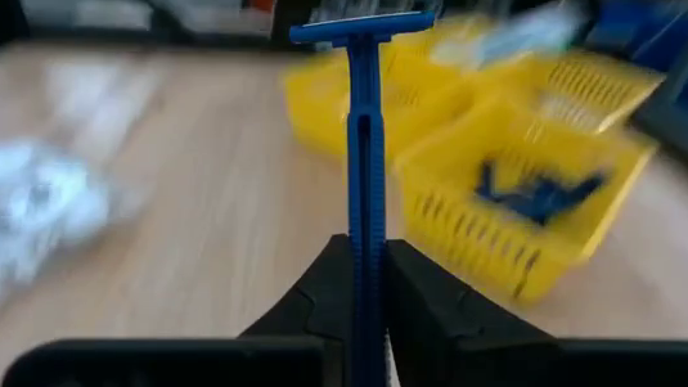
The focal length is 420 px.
1. Find the distance between the slim blue razor near (363, 142) and the camera. Report lengths in m. Roughly is fine. Tell me briefly.
It's 0.10 m away.
2. how far away is the spot at (48, 232) from the camera in this shot
Report lengths in m. Roughly is fine. Tell me briefly.
Maybe 0.23 m.
3. Find the distance between the spot at (140, 270) and the camera. Report lengths in m. Roughly is fine. Tell me briefly.
Its depth is about 0.24 m.
4. distance camera the spot at (470, 106)
Report lengths in m. Roughly is fine. Tell me briefly.
That's 0.38 m.
5. whats closer to the camera the spot at (516, 251) or the spot at (174, 94)
Tell me briefly.
That would be the spot at (516, 251).
6. Depth estimate for the spot at (34, 185), please. Report lengths in m. Roughly is fine. Tell me briefly.
About 0.25 m from the camera.
7. The slim blue razor near (363, 142) from the spot at (516, 251), distance in m? Roughly is fine. Tell me briefly.
Around 0.16 m.
8. Tell me the distance from the viewpoint to the spot at (122, 297). Report lengths in m. Roughly is fine. Tell me briefly.
Somewhere near 0.22 m.
